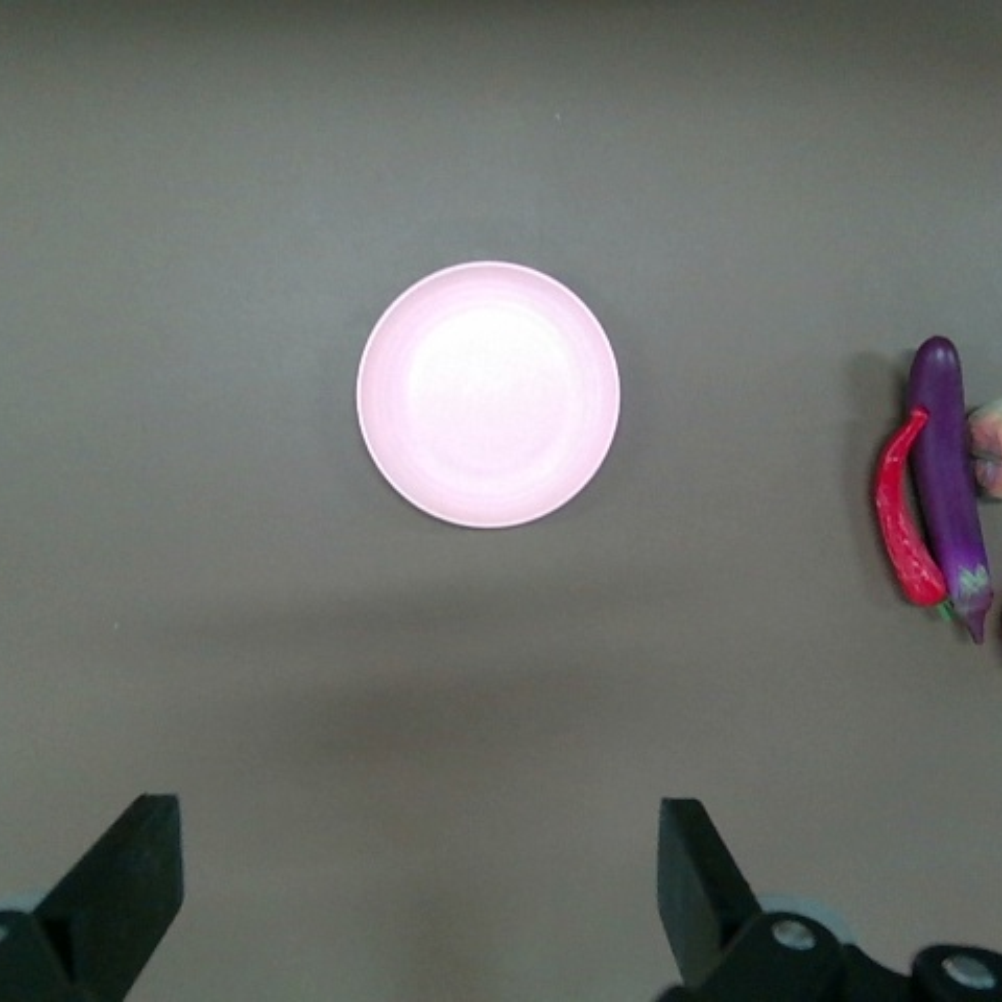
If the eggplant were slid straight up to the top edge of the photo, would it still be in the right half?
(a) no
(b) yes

b

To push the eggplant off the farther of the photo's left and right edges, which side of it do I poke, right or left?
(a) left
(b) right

b

